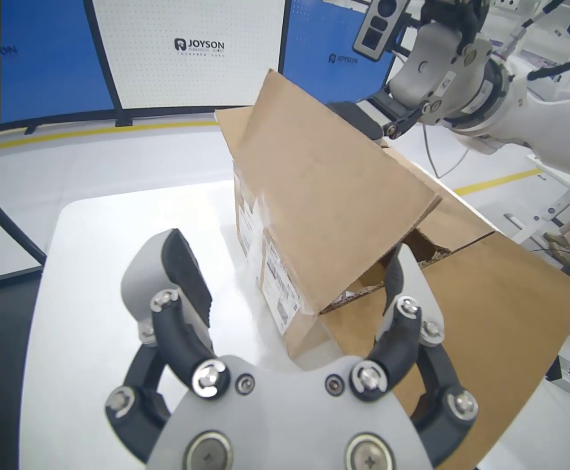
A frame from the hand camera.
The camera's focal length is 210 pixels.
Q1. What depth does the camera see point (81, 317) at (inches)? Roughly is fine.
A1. 11 in

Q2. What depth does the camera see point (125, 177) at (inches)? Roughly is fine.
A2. 57 in

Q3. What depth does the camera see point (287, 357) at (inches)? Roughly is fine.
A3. 11 in

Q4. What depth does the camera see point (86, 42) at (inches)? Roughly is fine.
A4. 56 in

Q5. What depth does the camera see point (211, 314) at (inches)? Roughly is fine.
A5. 12 in

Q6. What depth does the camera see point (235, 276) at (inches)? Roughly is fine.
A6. 14 in

